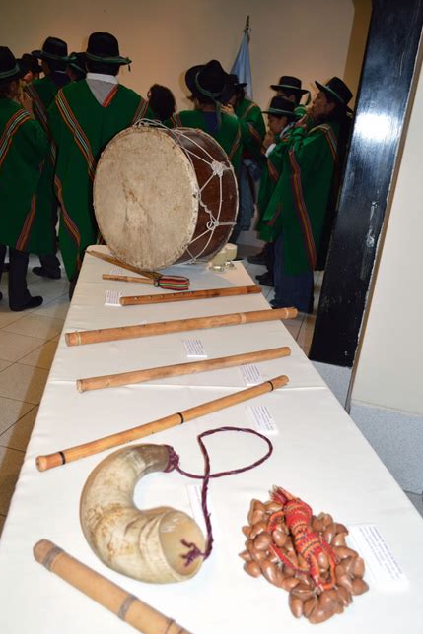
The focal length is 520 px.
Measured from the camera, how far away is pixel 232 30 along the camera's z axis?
6037 mm

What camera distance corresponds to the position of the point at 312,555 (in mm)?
837

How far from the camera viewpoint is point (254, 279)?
198 inches

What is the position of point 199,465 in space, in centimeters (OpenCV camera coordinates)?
(-2, 31, 108)

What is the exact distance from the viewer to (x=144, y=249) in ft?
7.04

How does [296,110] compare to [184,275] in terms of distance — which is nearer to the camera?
[184,275]

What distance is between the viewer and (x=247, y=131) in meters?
5.01

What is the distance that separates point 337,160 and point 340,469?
3.10m

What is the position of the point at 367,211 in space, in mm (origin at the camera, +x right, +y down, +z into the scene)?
(633, -431, 2110)

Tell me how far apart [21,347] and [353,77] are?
4.69m

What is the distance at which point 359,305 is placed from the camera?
2.27 meters

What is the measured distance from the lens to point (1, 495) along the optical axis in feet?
6.48

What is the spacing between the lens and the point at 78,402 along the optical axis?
125 cm

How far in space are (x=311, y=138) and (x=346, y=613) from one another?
3.44 meters

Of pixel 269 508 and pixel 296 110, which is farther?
pixel 296 110

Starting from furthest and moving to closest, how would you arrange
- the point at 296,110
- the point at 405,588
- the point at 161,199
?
the point at 296,110 → the point at 161,199 → the point at 405,588

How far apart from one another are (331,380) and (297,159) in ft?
6.41

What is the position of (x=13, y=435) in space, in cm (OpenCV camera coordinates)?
(-89, 54, 234)

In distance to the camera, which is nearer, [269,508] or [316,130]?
[269,508]

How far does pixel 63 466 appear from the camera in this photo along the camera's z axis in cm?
103

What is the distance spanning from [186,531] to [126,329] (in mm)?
887

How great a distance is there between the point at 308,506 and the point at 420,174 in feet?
4.49

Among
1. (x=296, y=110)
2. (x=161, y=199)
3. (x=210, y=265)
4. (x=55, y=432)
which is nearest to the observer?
(x=55, y=432)
